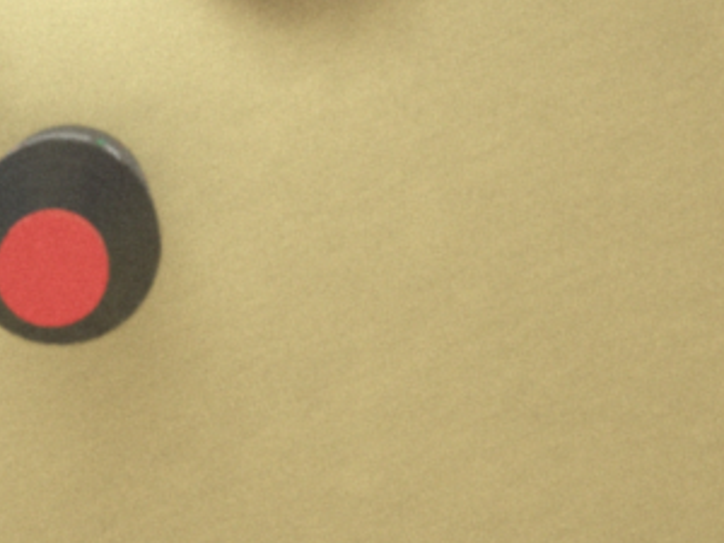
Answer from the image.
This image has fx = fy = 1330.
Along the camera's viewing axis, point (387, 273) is 53.4 cm out.
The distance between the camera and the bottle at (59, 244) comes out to 34.5 cm.
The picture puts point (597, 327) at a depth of 55.3 cm.
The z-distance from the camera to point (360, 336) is 53.6 cm.
